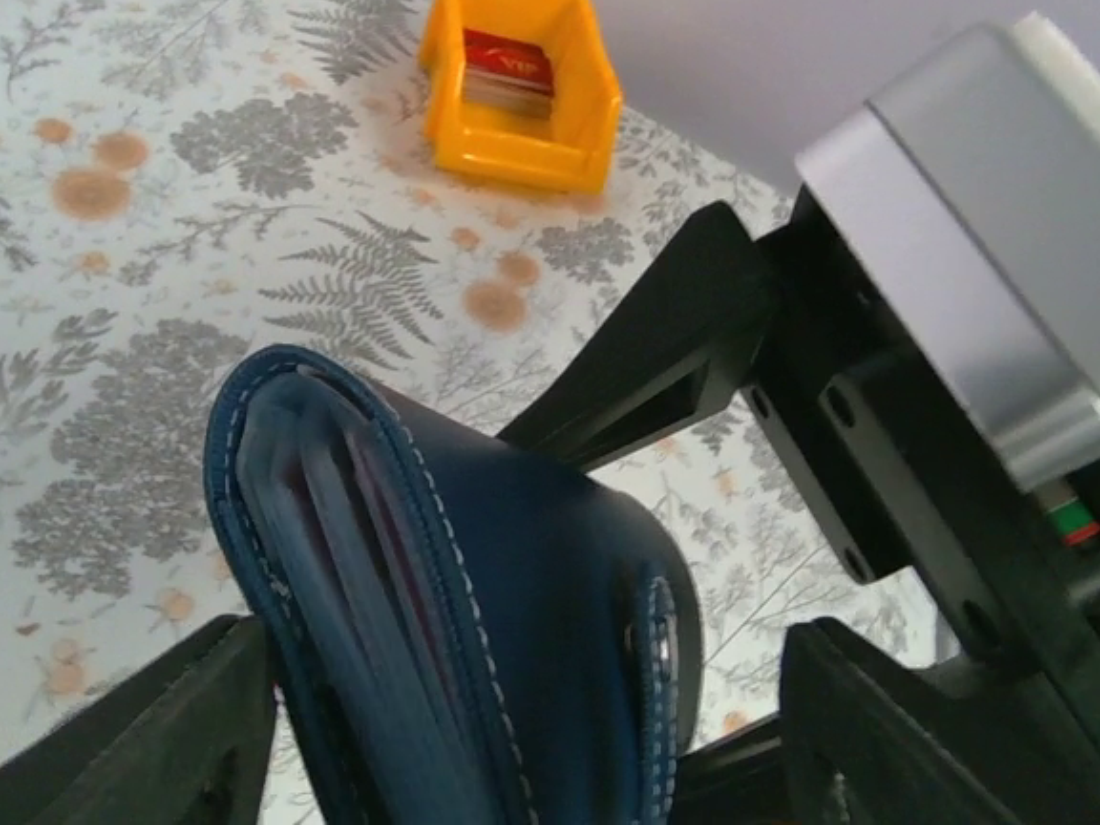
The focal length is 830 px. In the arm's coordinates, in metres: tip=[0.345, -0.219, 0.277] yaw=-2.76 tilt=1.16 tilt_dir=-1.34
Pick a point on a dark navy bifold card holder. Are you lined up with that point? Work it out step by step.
Dark navy bifold card holder: at (468, 591)
Going straight down, the gripper lands at: (531, 663)
Offset right in the image ≈ -0.010 m
Offset up in the image ≈ 0.005 m
Image right, in the arm's axes = (cos(yaw), sin(yaw)) = (cos(-2.76), sin(-2.76)) = (-0.928, -0.372)
Image up, in the arm's axes = (-sin(yaw), cos(yaw)) = (0.372, -0.928)
Move = offset right × image right + offset up × image up = -0.010 × (-0.928, -0.372) + 0.005 × (0.372, -0.928) = (0.011, -0.001) m
Target = tip + move = (0.345, -0.219) + (0.011, -0.001) = (0.356, -0.220) m
Length of the move = √(0.011² + (-0.001)²) = 0.011 m
Lined up (within 0.02 m)? 0.011 < 0.02, so yes
